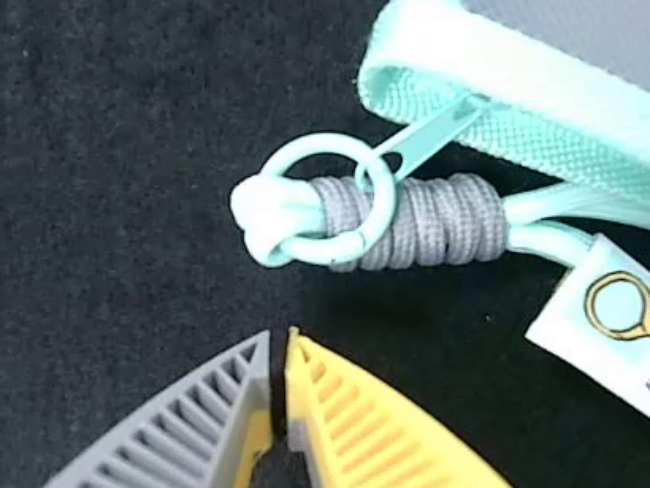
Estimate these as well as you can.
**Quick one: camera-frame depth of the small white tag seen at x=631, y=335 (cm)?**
About 12.4 cm

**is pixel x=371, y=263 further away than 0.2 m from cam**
No

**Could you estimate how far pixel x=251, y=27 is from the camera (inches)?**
About 5.6 in

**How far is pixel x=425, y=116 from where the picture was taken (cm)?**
About 12.6 cm

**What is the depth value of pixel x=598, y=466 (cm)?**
About 13.4 cm

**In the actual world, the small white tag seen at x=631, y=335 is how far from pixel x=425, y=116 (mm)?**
About 51 mm

